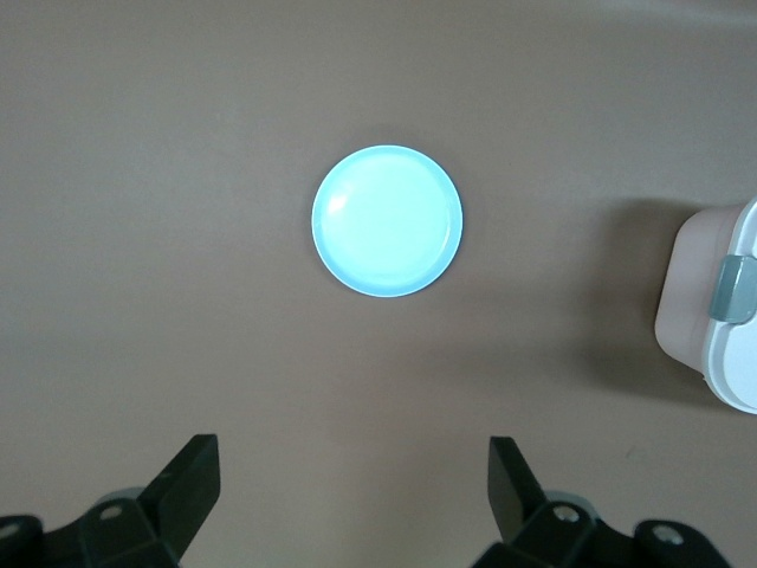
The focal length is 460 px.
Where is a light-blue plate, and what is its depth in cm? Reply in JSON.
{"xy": [387, 223], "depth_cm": 57.8}
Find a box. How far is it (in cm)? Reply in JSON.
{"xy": [716, 314], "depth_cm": 44.5}
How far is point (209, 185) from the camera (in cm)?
57.4
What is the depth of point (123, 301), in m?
0.591
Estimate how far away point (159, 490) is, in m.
0.117
